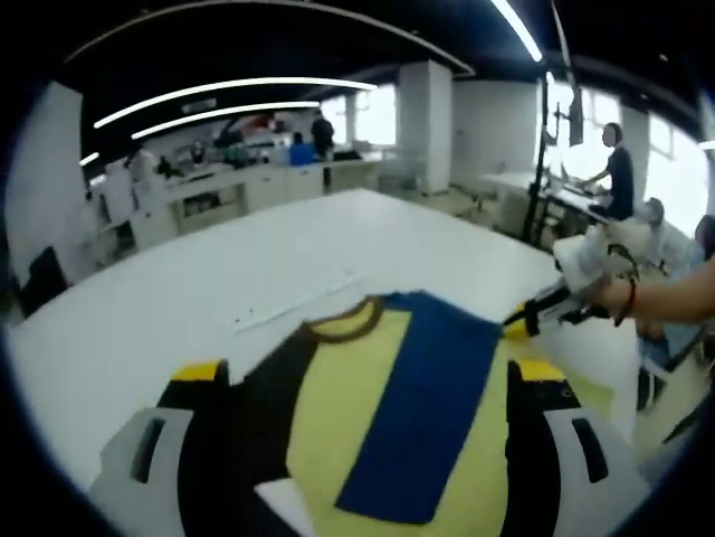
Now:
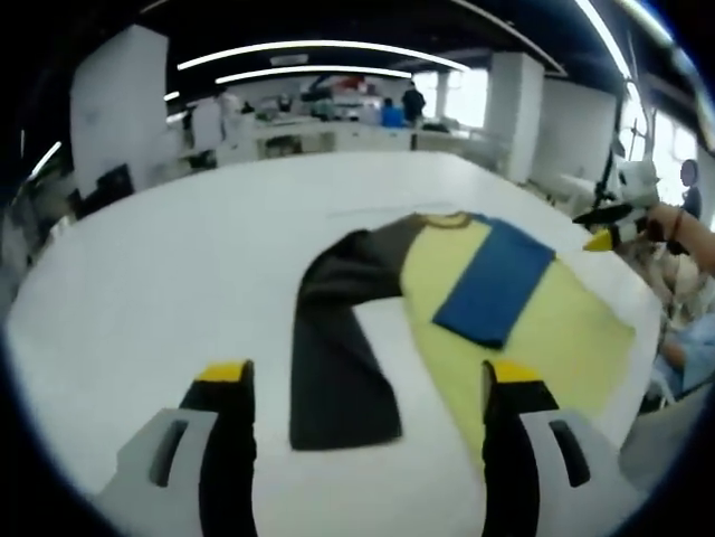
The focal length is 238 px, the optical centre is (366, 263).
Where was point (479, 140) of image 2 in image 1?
[393, 159]
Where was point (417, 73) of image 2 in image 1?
[324, 100]
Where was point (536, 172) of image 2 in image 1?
[456, 178]
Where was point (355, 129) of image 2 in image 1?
[267, 173]
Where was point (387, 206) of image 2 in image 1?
[286, 308]
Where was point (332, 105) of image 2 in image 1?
[244, 148]
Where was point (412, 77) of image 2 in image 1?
[320, 106]
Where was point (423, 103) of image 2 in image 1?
[333, 131]
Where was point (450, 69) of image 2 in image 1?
[357, 91]
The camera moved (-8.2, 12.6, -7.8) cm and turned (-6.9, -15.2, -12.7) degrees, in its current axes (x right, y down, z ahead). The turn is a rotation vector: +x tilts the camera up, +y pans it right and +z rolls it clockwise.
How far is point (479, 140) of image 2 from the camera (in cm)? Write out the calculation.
Same point in image 1: (393, 159)
Lens distortion: too large to triangulate
Depth by eye ≈ 248.0 cm
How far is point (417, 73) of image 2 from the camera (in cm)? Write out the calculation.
Same point in image 1: (324, 100)
Lens distortion: too large to triangulate
Depth by eye ≈ 464.9 cm
